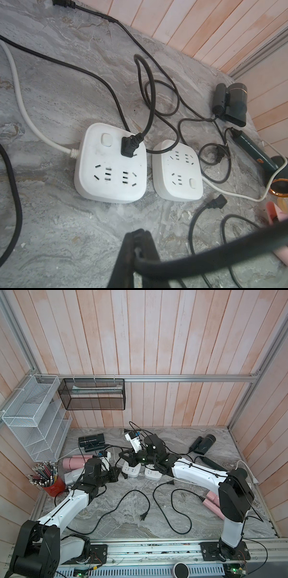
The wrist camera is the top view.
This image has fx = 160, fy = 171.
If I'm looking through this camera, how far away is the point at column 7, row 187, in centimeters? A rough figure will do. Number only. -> 16
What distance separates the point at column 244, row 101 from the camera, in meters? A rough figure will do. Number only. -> 0.50
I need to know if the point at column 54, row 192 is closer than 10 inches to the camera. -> yep
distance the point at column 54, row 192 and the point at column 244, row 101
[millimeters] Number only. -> 545
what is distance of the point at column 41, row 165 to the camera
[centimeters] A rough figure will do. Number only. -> 19
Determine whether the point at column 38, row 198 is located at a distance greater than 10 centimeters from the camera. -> yep
